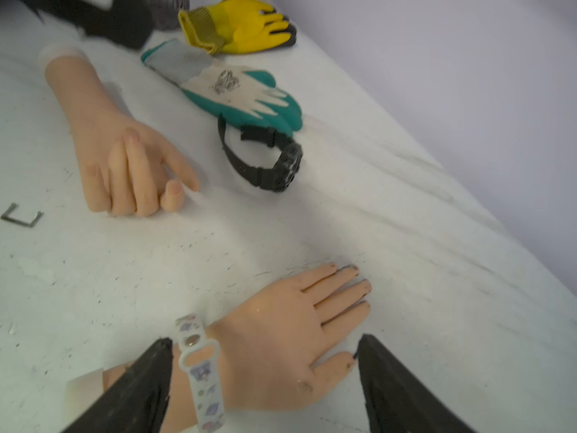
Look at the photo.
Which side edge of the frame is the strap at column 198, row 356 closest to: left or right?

left

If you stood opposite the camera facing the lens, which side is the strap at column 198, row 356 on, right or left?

right

